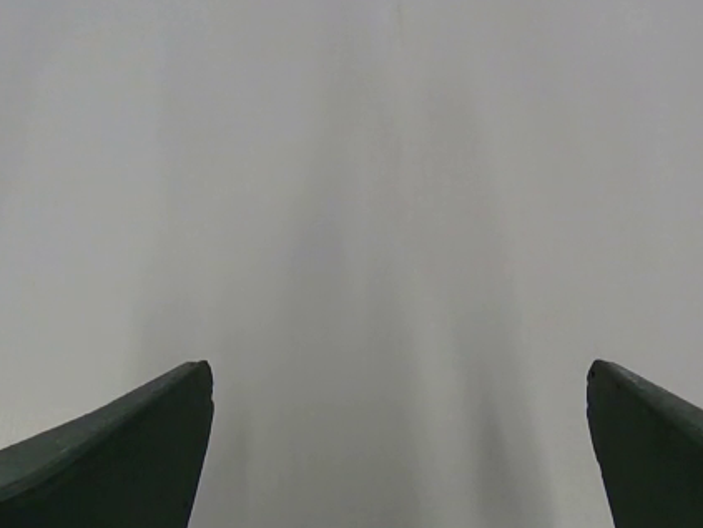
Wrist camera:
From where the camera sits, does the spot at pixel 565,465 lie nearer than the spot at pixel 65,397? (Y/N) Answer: Y
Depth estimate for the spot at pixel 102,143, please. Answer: about 0.342 meters
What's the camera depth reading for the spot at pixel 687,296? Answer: about 0.253 meters
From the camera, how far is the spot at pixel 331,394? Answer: about 0.258 meters
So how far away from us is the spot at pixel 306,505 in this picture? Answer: about 0.238 meters
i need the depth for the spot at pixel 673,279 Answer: about 0.257 meters
